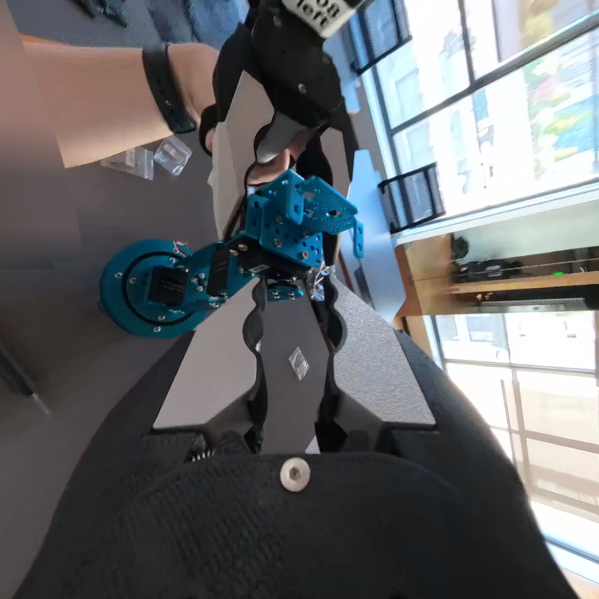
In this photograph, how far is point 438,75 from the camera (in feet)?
8.49

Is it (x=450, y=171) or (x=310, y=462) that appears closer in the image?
(x=310, y=462)

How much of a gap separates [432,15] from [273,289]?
3793mm

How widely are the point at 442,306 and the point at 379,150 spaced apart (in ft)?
6.41

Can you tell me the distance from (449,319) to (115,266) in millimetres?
4169

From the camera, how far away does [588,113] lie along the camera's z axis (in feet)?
7.06

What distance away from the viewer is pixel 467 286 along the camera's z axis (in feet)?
8.95

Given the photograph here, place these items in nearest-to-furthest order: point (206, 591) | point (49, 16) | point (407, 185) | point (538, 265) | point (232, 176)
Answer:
point (206, 591) < point (232, 176) < point (49, 16) < point (407, 185) < point (538, 265)

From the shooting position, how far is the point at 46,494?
10.63 inches

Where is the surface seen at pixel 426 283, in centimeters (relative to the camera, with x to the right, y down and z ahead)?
(147.5, -18.6, 293.7)

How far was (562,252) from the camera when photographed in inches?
92.57

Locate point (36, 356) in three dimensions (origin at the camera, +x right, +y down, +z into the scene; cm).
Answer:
(-28.6, 6.2, 27.2)

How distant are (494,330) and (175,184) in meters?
4.13

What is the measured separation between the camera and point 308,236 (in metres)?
0.15

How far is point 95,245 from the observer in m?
0.32

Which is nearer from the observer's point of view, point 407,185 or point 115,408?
point 115,408

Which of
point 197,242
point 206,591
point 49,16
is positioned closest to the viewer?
point 206,591

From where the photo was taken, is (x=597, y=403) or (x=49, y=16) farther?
(x=597, y=403)

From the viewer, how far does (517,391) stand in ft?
11.60

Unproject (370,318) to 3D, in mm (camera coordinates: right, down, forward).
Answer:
(28, 8, 99)

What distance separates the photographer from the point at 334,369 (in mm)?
78

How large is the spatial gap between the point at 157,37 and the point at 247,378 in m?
1.13

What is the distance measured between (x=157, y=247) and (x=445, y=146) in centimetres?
349.5
